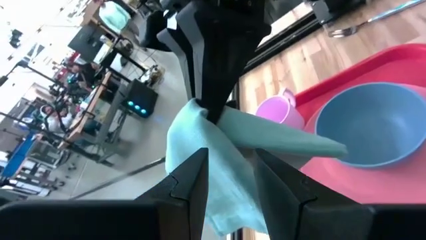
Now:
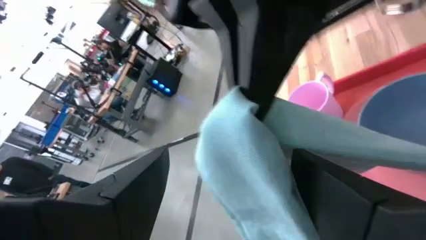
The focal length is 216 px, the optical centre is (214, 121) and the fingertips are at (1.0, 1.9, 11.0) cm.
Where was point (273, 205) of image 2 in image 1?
[231, 188]
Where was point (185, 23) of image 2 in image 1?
[155, 46]
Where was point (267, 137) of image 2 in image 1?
[217, 134]
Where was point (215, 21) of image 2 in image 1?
[176, 48]
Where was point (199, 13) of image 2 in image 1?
[163, 42]
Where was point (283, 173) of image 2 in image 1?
[238, 163]
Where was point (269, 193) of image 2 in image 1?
[225, 176]
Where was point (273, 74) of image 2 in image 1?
[222, 88]
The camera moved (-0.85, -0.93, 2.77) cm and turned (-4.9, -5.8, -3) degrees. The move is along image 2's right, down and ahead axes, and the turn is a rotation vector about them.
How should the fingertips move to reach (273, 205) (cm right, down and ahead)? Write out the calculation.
Same point in image 1: (231, 188)
Lens distortion: small
Without the rotation = (231, 188) rotated by (4.9, 5.8, 3) degrees = (250, 170)
Shift in y = 170 - 205 = -35 px
Pixels from centre = 170 - 121 = 49 px
Depth = (focal length * move down - pixels from centre * move ahead) / shift = (216 * (-0.93) - 49 * 2.77) / (-35) = (-200.88 - 135.73) / (-35) = -336.61 / (-35) = 9.6 cm
Right of the camera = (x - centre x) * depth / focal length = (273 - 214) * 9.6 / 216 = 2.6 cm
Down from the camera = (y - centre y) * depth / focal length = (205 - 121) * 9.6 / 216 = 3.7 cm
From the fingertips = (right, down, depth) - fingertips = (2.6, 3.7, 9.6) - (1.0, 1.9, 11.0) = (1.6, 1.8, -1.4) cm
Would closing now pinch that exact spot? maybe
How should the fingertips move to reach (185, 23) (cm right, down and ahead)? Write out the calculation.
Same point in image 1: (155, 46)
Lens distortion: small
Without the rotation = (155, 46) rotated by (4.9, 5.8, 3) degrees = (181, 24)
Shift in x = 181 - 185 = -4 px, too small to triangulate
Depth ≈ 17.4 cm
Right of the camera = (x - centre x) * depth / focal length = (185 - 214) * 17.4 / 216 = -2.3 cm
Down from the camera = (y - centre y) * depth / focal length = (23 - 121) * 17.4 / 216 = -7.9 cm
From the fingertips = (right, down, depth) - fingertips = (-2.3, -7.9, 17.4) - (1.0, 1.9, 11.0) = (-3.3, -9.8, 6.4) cm
Would closing now pinch that exact spot? no
